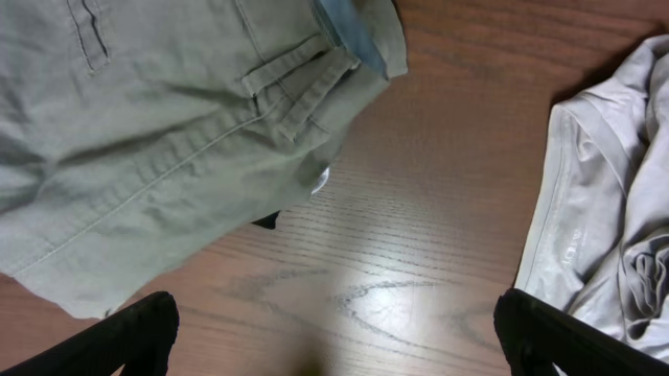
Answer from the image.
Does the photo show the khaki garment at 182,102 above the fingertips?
Yes.
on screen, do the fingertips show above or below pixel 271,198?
The fingertips appear below pixel 271,198 in the shot.
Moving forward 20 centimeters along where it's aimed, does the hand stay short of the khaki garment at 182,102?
no
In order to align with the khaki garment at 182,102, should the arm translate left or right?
Confirmed: left.
